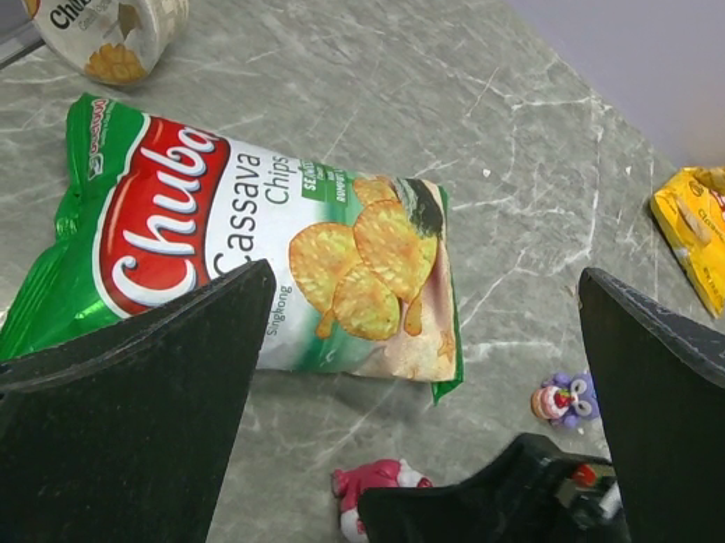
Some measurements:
<question>What distance separates the green chip bag at pixel (238, 250) from the camera? I need it in centimetres.</question>
<answer>approx. 28.8 centimetres</answer>
<question>How much do the fingers need to go left or right to get in line with the green chip bag at pixel (238, 250)? I need it in centimetres.</question>
<answer>10.5 centimetres to the left</answer>
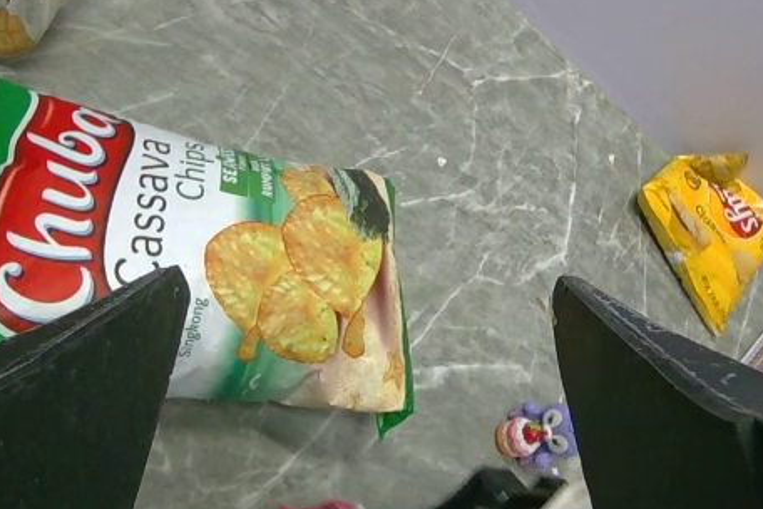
<question>What distance separates the purple toy at pixel (537, 436) from the camera? I need it in centimetres.</question>
<answer>approx. 45.1 centimetres</answer>
<question>How much do the fingers need to go left or right to get in line with the purple toy at pixel (537, 436)? I need it in centimetres.</question>
<answer>10.5 centimetres to the right</answer>
